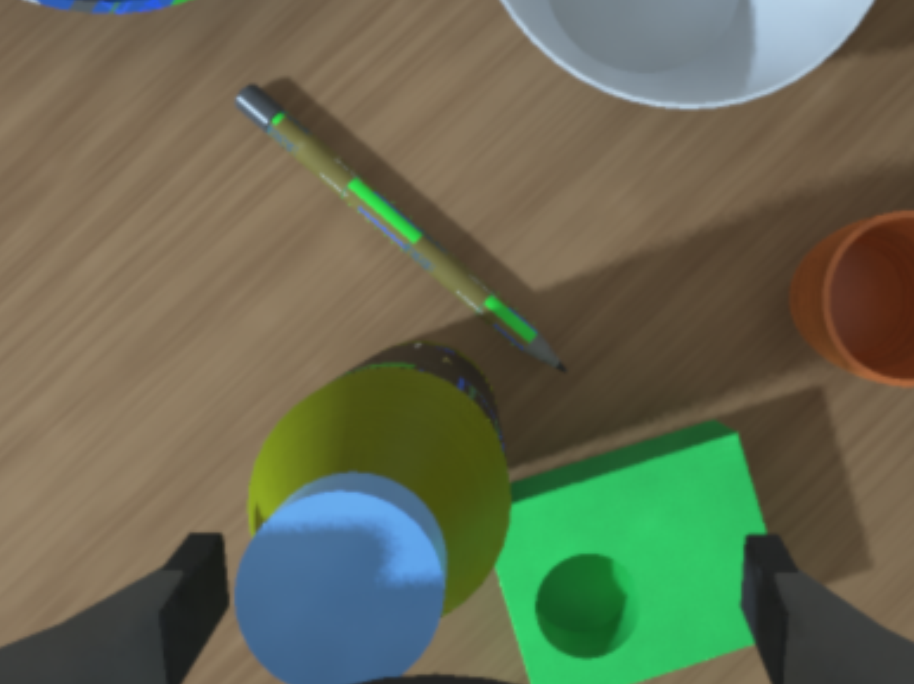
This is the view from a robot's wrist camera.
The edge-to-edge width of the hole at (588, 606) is 0.03 m.
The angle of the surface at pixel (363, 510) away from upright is 89 deg.
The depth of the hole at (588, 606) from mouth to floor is 0.02 m.
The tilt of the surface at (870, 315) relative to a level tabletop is 0 deg.
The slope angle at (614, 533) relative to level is 0 deg.
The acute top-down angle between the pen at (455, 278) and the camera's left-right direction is 41 deg.
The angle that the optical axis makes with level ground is 86 deg.
